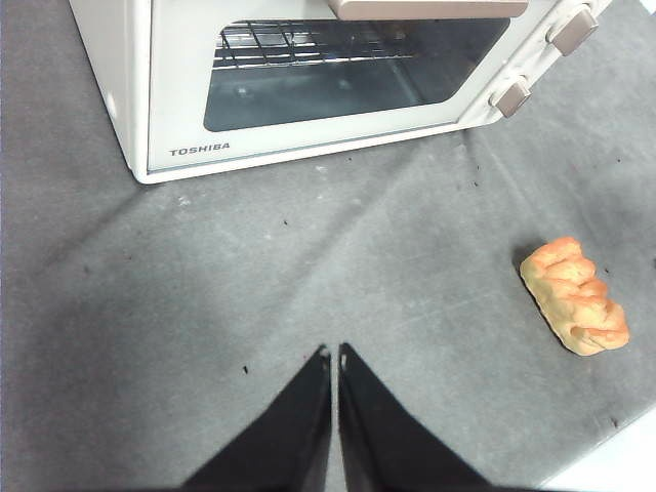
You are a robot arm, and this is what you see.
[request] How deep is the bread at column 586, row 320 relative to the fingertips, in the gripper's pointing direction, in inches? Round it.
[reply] 9 inches from the fingertips.
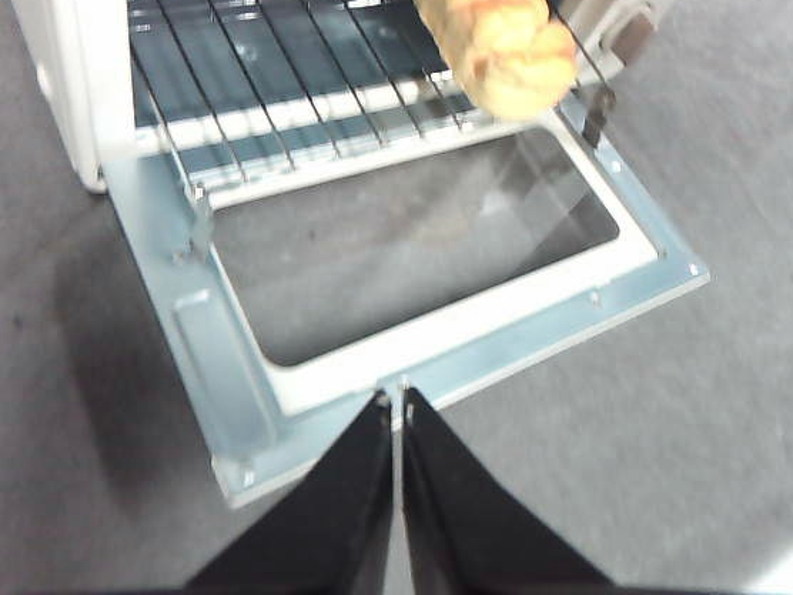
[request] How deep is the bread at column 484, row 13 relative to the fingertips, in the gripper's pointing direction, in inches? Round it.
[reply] 9 inches from the fingertips.
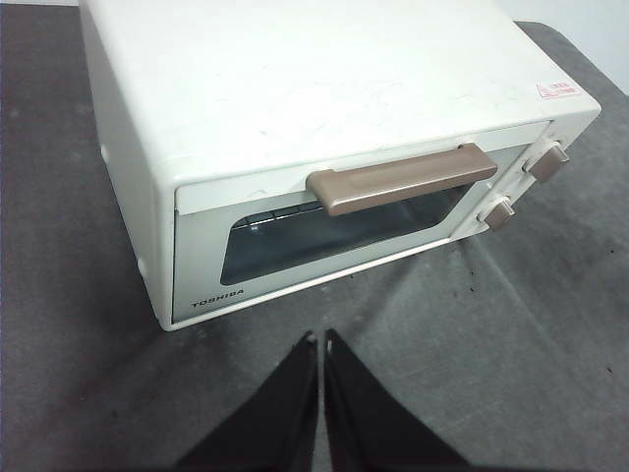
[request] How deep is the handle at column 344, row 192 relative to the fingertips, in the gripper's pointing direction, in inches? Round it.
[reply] 5 inches from the fingertips.
